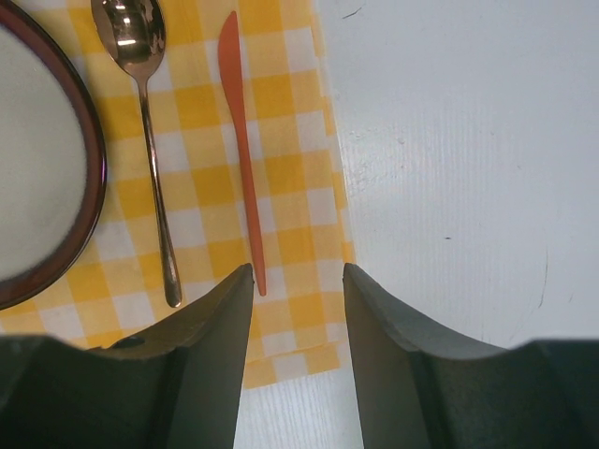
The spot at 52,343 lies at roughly 3.5 centimetres from the camera.
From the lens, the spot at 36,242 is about 23.5 centimetres away.
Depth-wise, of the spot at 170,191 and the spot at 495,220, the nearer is the spot at 170,191.
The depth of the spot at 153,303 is 25.8 centimetres.
